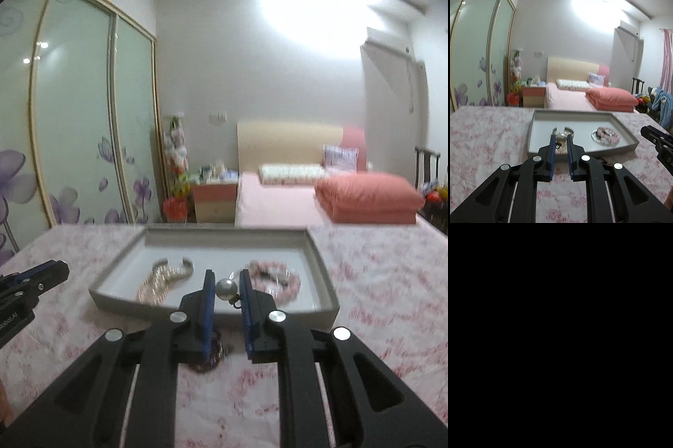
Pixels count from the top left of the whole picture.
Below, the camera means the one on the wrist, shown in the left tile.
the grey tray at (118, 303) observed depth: 236 mm
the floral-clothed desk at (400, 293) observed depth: 226 mm
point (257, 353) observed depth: 60 mm
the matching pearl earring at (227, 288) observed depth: 115 mm
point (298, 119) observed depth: 1986 mm
